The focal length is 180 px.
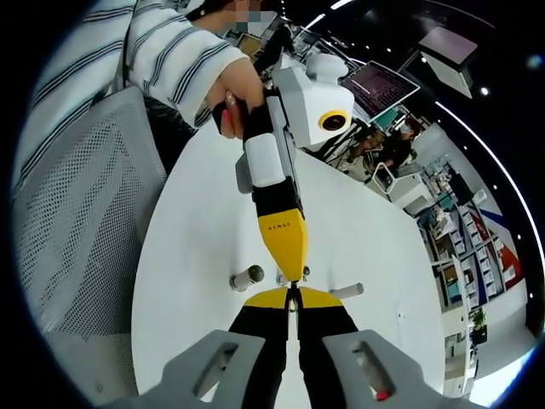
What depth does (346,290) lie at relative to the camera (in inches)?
10.40

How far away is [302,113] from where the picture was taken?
13.0 centimetres

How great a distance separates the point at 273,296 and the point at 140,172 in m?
0.237

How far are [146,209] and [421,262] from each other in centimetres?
97.4

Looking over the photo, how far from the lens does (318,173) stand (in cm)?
48.9

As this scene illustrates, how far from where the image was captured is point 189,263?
0.660ft

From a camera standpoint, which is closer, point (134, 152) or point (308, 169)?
point (134, 152)

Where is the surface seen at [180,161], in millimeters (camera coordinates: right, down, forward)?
(-184, -82, 273)

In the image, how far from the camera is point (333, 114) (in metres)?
0.134

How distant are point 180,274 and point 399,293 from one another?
55.2 centimetres

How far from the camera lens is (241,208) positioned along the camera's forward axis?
0.294m

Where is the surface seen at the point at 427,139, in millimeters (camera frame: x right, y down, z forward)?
(4495, -2174, 4090)

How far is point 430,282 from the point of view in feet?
2.007

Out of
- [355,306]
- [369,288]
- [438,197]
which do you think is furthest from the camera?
[438,197]

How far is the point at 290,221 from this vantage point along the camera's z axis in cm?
10.3

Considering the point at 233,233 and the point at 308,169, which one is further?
the point at 308,169

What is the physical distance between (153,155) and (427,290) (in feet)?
3.266

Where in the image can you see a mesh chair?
[76,221]
